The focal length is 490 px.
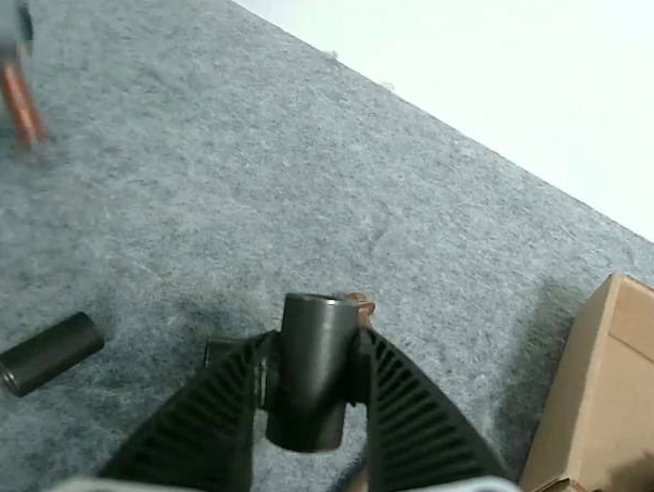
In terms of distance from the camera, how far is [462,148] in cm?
42.3

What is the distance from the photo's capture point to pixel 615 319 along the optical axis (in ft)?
0.975

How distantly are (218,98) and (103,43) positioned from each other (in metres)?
0.093

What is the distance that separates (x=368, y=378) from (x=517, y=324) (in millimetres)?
204

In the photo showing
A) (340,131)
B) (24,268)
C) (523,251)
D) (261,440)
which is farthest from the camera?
(340,131)

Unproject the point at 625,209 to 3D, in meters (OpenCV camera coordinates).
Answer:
(0.252, -0.031, 0.409)

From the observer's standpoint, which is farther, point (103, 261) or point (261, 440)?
point (103, 261)

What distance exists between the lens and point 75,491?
68mm

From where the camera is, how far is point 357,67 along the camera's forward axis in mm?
464

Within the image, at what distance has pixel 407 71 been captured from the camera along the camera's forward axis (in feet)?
1.450

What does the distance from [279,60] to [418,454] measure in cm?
40.5

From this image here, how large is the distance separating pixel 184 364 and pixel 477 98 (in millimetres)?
337

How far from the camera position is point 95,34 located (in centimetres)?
37.1

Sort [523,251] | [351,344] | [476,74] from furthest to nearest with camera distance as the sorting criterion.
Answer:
1. [476,74]
2. [523,251]
3. [351,344]

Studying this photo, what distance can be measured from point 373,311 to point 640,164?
0.907ft

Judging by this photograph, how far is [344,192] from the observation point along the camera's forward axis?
12.93 inches

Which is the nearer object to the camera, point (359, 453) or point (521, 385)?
point (359, 453)

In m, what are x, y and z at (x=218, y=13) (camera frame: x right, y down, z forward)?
(-0.100, -0.215, 0.458)

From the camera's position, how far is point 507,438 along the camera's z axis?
23.2 centimetres

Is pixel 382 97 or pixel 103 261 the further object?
pixel 382 97

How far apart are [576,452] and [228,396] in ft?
0.515

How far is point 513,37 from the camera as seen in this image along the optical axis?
1.267ft

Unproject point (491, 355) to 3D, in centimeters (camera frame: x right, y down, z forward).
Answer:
(9.0, 6.0, 26.6)
